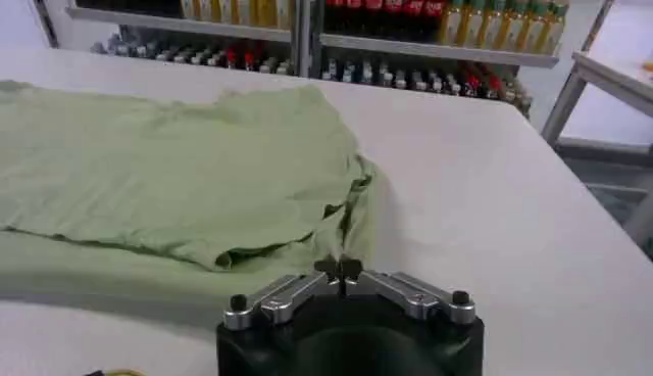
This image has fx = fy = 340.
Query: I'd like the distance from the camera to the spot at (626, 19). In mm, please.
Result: 1631 millimeters
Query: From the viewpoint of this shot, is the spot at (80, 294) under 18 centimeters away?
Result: No
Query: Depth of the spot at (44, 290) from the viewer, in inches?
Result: 11.3 inches
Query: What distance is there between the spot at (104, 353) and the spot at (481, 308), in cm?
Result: 29.5 centimeters
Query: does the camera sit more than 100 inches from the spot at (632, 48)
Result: No
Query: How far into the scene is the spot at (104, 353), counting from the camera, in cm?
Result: 24.4 centimeters
